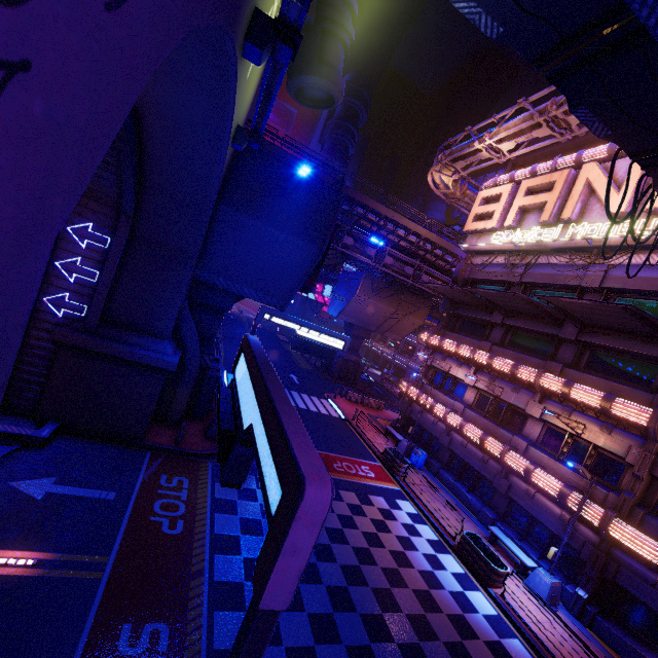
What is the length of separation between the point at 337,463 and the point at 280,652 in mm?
11669

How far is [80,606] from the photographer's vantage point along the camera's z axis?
25.4ft

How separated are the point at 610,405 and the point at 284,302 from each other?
16.2 metres

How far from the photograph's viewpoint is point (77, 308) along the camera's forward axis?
1295cm

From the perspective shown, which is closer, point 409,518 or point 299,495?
point 299,495

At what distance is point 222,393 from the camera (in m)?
6.16

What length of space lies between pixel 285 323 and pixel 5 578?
1236cm

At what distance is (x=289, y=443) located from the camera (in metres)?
2.88

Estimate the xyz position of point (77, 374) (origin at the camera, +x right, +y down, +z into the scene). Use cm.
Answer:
(-997, 182, 1305)

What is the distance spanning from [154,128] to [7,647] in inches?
505

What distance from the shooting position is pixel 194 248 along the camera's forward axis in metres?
13.8

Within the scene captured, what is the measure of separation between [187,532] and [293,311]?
58975 mm

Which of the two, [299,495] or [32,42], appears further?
[299,495]

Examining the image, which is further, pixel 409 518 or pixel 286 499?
pixel 409 518

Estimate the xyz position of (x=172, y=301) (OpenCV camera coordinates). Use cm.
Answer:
(-668, -116, 1402)

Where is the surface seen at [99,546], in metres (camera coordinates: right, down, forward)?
(-6.48, 6.13, 9.28)

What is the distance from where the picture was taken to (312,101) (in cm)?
1575

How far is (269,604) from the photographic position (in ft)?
7.97

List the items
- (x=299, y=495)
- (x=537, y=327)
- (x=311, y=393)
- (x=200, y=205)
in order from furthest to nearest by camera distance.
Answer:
(x=311, y=393) > (x=537, y=327) > (x=200, y=205) > (x=299, y=495)

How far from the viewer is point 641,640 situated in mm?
12836

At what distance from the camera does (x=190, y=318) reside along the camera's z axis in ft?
52.7

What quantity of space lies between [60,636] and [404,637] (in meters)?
9.18

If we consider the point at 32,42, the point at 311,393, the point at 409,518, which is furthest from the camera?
the point at 311,393
